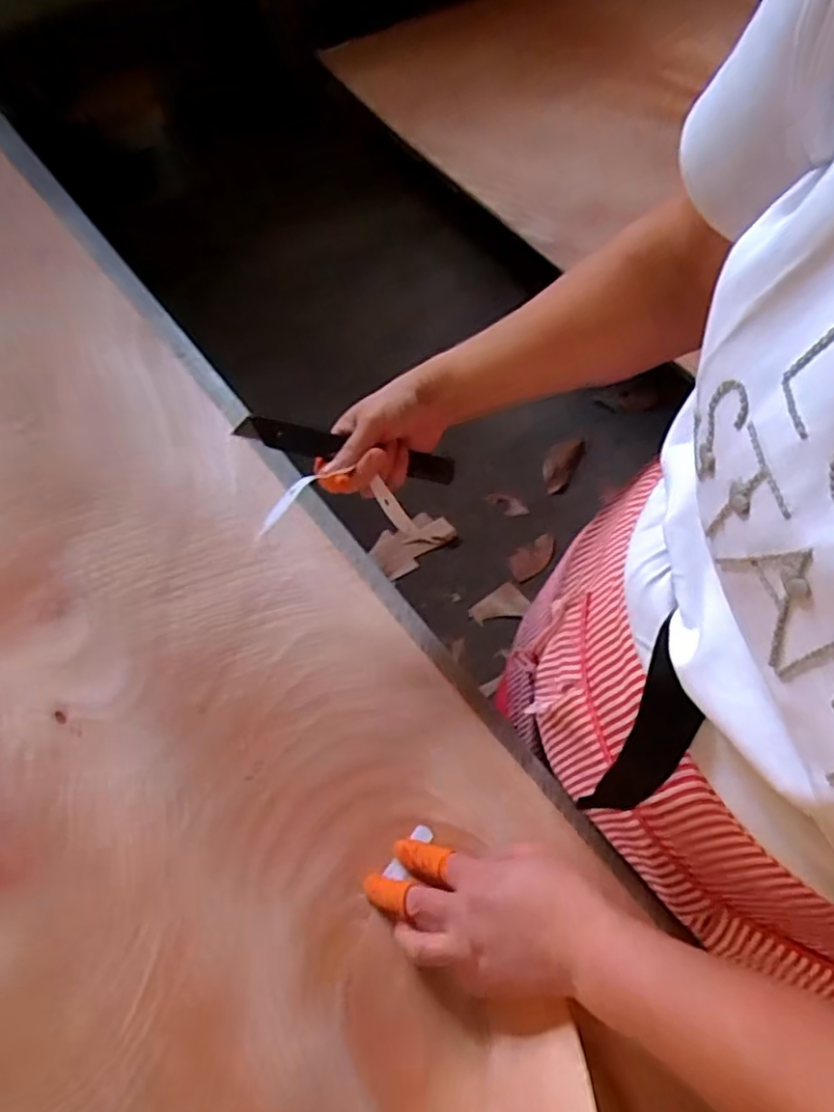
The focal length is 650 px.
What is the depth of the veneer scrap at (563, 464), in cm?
154.2
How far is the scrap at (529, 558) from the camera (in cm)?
146.3
